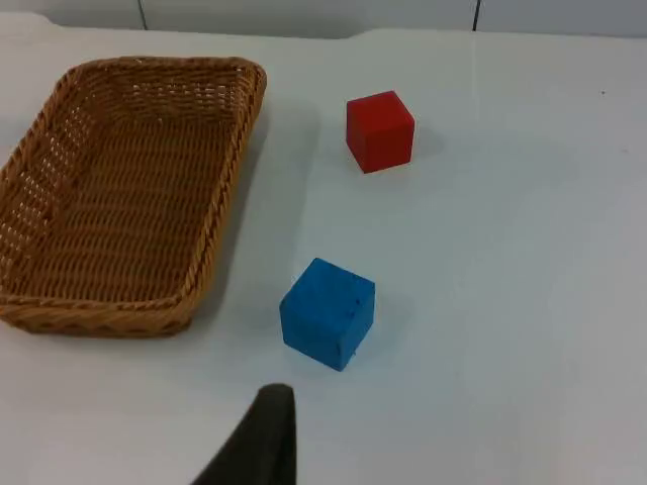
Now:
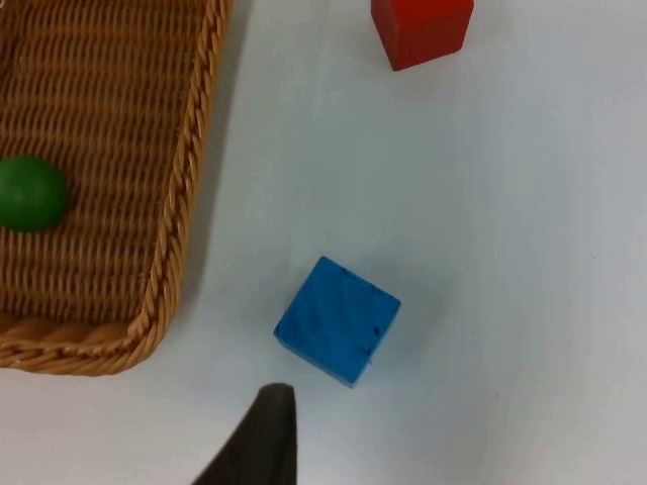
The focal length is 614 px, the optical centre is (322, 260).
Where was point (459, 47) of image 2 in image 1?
[409, 159]
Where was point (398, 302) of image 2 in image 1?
[373, 284]
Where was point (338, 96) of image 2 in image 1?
[324, 188]
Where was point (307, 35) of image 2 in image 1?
[302, 156]
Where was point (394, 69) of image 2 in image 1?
[364, 172]
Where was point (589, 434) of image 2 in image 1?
[532, 397]
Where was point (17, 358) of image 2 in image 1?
[86, 311]
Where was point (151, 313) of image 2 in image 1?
[192, 282]
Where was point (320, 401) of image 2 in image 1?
[315, 379]
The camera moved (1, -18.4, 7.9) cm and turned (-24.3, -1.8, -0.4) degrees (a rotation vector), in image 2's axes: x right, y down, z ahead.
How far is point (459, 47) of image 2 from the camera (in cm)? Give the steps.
In image 1: (409, 159)
Lens distortion: small
With the camera's turn undone = (409, 159) rotated by (24.3, 1.8, 0.4) degrees = (449, -149)
Shift in y = -149 - 47 = -196 px
Pixels from centre = -149 - 260 = -409 px
Depth = (focal length · move down - pixels from centre · move ahead) / shift = (614 · (-18.4) - (-409) · 7.9) / (-196) = (-11297.6 - (-3231.1)) / (-196) = -8066.5 / (-196) = 41.2 cm
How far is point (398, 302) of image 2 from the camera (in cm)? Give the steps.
In image 1: (373, 284)
Lens distortion: small
With the camera's turn undone = (373, 284) rotated by (24.3, 1.8, 0.4) degrees = (398, 11)
Shift in y = 11 - 302 = -291 px
Pixels from centre = 11 - 260 = -249 px
Depth = (focal length · move down - pixels from centre · move ahead) / shift = (614 · (-18.4) - (-249) · 7.9) / (-291) = (-11297.6 - (-1967.1)) / (-291) = -9330.5 / (-291) = 32.1 cm
